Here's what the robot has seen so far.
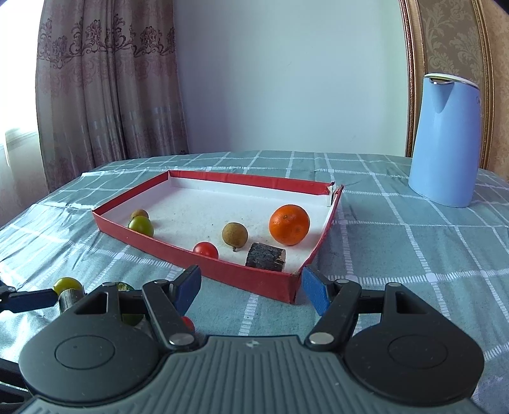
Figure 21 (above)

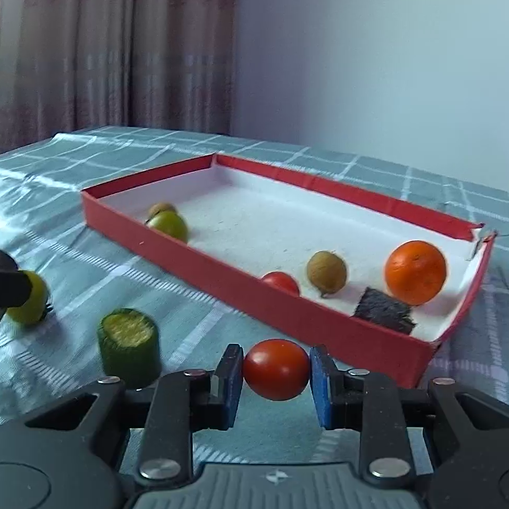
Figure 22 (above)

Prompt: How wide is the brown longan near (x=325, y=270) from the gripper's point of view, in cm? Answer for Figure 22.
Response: Approx. 3.0cm

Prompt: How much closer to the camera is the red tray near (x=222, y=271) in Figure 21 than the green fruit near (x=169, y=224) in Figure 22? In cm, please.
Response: 7.9cm

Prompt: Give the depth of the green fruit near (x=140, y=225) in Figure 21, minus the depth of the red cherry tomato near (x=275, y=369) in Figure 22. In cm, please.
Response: 14.8cm

